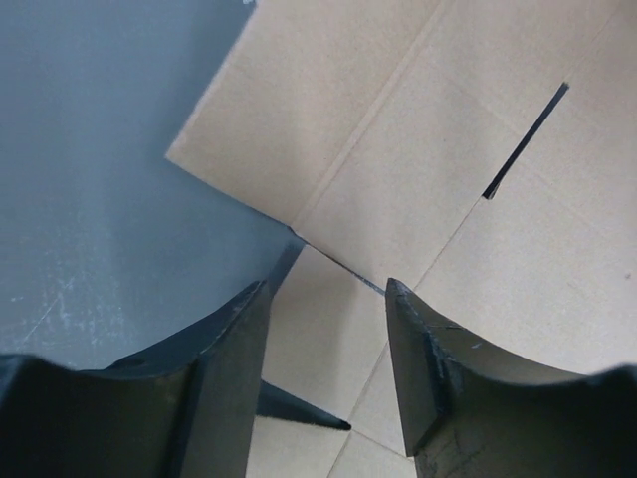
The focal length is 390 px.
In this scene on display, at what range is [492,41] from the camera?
0.590ft

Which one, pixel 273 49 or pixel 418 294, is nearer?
pixel 273 49

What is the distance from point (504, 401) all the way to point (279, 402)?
129 millimetres

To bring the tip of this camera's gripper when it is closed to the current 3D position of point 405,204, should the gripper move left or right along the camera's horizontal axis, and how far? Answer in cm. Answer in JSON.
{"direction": "right", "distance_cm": 3.6}

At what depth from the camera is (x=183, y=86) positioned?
0.158m

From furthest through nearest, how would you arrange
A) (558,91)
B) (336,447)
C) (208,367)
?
(558,91), (336,447), (208,367)

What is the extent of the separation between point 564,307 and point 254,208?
16.5 centimetres

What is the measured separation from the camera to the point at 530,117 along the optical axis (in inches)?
7.43

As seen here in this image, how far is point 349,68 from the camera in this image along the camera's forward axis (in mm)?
161

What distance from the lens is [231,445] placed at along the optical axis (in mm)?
95

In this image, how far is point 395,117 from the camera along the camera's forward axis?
0.171 metres

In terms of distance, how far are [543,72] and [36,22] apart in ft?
0.721

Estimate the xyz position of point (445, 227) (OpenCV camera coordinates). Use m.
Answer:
(0.056, -0.006, 0.179)

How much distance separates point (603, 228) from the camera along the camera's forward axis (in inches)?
7.99

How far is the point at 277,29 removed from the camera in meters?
0.149

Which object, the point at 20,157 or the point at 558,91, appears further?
the point at 558,91

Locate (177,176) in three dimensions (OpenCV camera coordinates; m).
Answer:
(-0.059, -0.025, 0.157)

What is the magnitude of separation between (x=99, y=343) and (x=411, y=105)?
0.164 meters

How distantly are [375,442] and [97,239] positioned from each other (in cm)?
14.4

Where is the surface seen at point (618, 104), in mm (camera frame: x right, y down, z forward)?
(150, -69, 196)

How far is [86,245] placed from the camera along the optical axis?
149mm

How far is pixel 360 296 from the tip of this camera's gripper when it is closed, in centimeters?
2.7

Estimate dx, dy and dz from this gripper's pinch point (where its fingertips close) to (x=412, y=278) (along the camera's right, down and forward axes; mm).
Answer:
(39, -2, 27)

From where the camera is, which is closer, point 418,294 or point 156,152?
point 156,152

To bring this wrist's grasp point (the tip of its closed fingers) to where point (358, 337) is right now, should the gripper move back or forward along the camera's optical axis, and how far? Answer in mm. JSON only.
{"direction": "forward", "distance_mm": 21}

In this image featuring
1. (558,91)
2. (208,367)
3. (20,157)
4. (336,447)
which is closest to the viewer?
(208,367)
